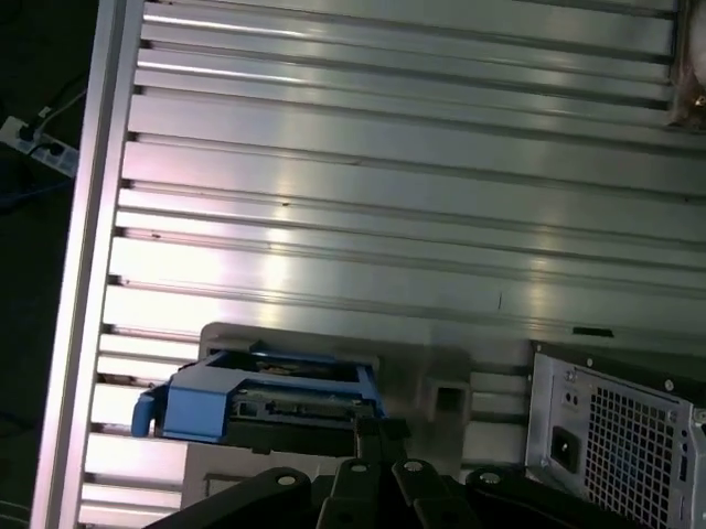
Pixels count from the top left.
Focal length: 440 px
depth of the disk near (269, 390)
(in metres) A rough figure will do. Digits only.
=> 0.22
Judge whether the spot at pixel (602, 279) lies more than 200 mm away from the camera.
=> yes
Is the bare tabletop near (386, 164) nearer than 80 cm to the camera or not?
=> yes
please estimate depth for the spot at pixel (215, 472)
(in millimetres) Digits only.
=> 340
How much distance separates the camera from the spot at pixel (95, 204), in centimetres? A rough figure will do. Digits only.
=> 36
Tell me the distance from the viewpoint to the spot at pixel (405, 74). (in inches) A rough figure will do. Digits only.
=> 15
